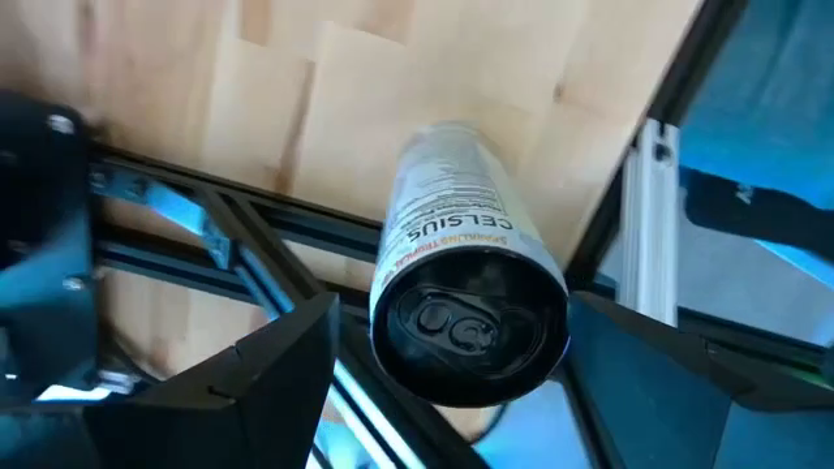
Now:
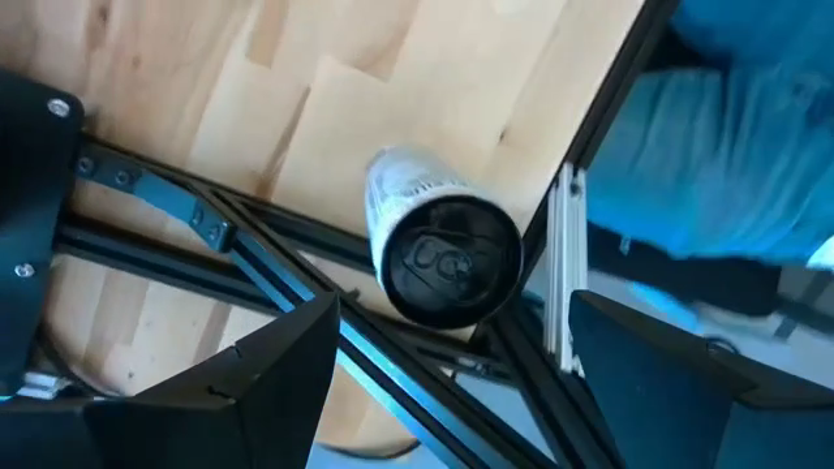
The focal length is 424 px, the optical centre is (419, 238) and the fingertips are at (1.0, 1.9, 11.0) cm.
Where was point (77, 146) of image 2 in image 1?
[87, 162]
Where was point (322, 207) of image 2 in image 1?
[350, 198]
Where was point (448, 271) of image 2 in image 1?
[466, 340]
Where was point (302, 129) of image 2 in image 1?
[315, 110]
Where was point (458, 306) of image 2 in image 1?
[480, 379]
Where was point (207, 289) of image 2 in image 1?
[241, 294]
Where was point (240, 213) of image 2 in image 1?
[248, 221]
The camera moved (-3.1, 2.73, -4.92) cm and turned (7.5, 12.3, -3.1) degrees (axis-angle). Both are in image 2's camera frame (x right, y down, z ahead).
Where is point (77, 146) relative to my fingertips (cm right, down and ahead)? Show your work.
Match in image 1: (87, 162)
Lens distortion: small
With the camera's turn undone = (87, 162) rotated by (-7.5, -12.3, 3.1) degrees = (-78, 183)
Parallax in x = -78 - 77 = -155 px
Pixels from centre = -78 - 419 = -497 px
Depth = (focal length × move right - pixels from centre × move ahead) / parallax = (424 × (-3.1) - (-497) × (-4.92)) / (-155) = (-1314.4 - 2445.24) / (-155) = -3759.64 / (-155) = 24.3 cm
Right of the camera ≈ -19.9 cm
Down from the camera ≈ -5.3 cm
From the fingertips = (right, down, depth) - fingertips = (-19.9, -5.3, 24.3) - (1.0, 1.9, 11.0) = (-20.9, -7.2, 13.3) cm
Would closing now pinch that exact spot? no
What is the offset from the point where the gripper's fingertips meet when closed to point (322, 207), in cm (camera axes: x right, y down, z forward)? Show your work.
Match in image 1: (350, 198)
Lens distortion: small
With the camera's turn undone = (350, 198) rotated by (-7.5, -12.3, 3.1) degrees = (253, 247)
Parallax in x = 253 - 322 = -69 px
Pixels from centre = 253 - 419 = -166 px
Depth = (focal length × move right - pixels from centre × move ahead) / parallax = (424 × (-3.1) - (-166) × (-4.92)) / (-69) = (-1314.4 - 816.72) / (-69) = -2131.12 / (-69) = 30.9 cm
Right of the camera = (x - centre x) × depth / focal length = (322 - 419) × 30.9 / 424 = -7.1 cm
Down from the camera = (y - centre y) × depth / focal length = (207 - 238) × 30.9 / 424 = -2.3 cm
From the fingertips = (right, down, depth) - fingertips = (-7.1, -2.3, 30.9) - (1.0, 1.9, 11.0) = (-8.1, -4.2, 19.9) cm
Would closing now pinch that exact spot? no
